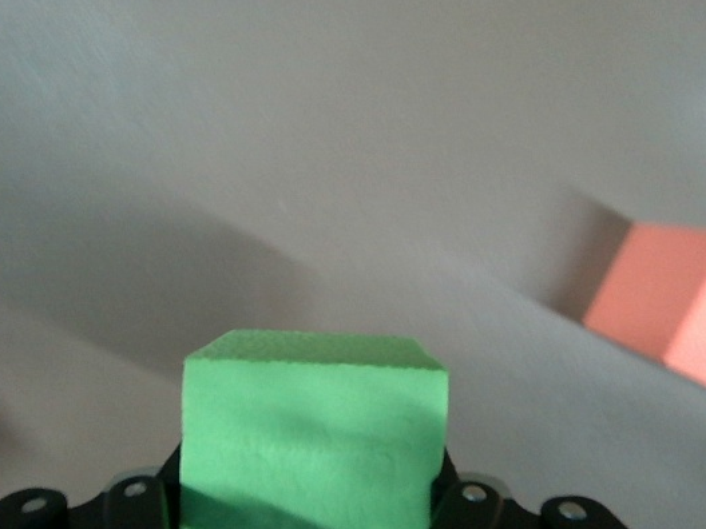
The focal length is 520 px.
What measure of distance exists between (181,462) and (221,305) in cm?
13.7

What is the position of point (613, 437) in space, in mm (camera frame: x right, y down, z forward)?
(141, 94, 280)

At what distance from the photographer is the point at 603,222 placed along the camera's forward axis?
0.264 meters

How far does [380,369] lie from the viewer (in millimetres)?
120

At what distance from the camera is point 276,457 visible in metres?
0.117

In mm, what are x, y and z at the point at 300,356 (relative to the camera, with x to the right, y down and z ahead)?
(-13, 23, 128)

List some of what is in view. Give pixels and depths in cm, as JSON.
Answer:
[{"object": "loose orange block", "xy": [687, 315], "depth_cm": 20.6}, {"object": "green block", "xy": [310, 450], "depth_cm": 11.8}]

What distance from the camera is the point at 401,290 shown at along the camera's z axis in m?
0.258

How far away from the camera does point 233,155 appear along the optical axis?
9.52 inches

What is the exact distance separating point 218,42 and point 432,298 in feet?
0.519

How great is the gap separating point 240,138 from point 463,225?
0.379 feet

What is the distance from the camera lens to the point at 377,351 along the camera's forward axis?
0.143 m

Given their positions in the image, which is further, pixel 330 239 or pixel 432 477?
pixel 330 239

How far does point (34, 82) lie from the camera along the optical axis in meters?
0.229

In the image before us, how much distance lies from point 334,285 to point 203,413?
0.465 ft

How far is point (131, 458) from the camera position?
0.255 meters

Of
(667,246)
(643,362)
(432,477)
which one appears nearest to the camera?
(432,477)
